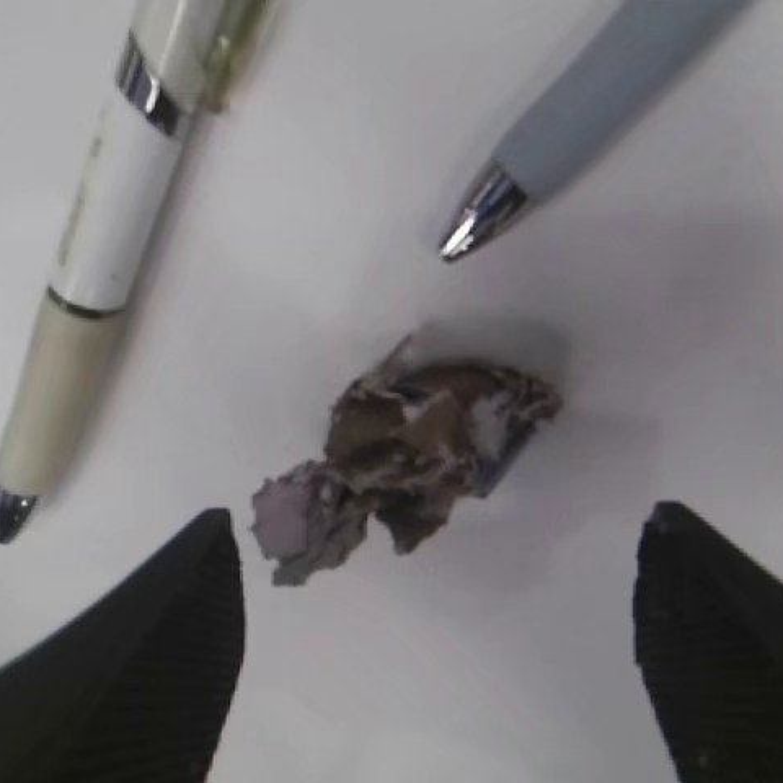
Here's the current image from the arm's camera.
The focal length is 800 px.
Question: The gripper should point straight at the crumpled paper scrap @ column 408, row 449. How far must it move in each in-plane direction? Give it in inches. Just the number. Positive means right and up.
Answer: (-0.2, 0.4)

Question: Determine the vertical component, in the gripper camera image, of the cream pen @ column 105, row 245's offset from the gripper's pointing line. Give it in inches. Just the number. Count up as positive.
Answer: 1.5

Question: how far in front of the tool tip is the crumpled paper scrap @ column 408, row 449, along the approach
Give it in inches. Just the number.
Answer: 0.2

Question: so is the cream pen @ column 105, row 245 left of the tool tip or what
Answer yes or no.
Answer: yes

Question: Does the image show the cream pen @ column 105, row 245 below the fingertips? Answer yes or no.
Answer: no

